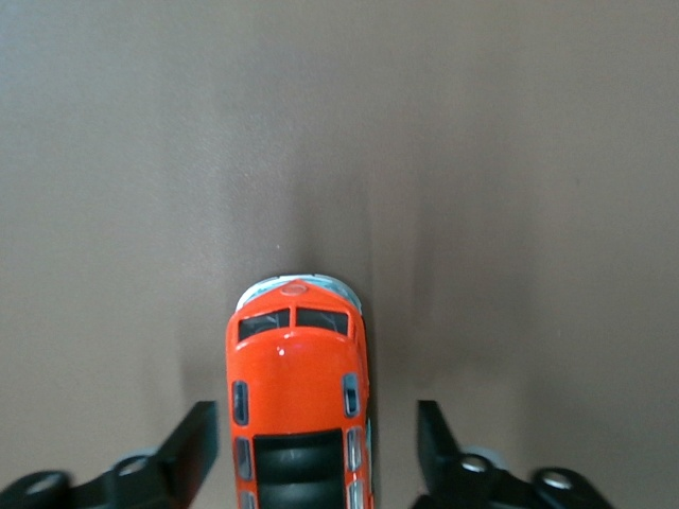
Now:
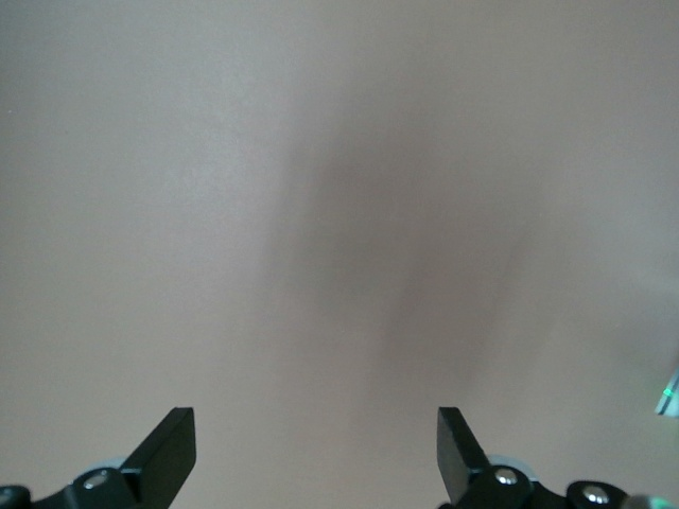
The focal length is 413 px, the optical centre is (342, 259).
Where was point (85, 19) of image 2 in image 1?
out of view
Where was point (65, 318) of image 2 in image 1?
out of view
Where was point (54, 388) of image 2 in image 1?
out of view
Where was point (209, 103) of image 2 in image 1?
out of view
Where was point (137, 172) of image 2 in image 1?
out of view
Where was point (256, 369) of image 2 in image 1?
out of view
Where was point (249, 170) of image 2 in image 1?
[81, 182]
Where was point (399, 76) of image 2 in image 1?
out of view
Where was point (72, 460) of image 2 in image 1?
out of view
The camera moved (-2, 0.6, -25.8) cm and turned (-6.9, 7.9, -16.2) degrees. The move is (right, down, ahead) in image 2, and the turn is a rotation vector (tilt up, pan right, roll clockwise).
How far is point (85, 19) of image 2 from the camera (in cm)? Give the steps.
Same point in image 1: out of view, so can't triangulate
Depth by eye ≈ 35.3 cm
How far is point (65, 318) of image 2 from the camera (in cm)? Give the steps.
Same point in image 1: out of view, so can't triangulate
Depth by eye ≈ 40.7 cm
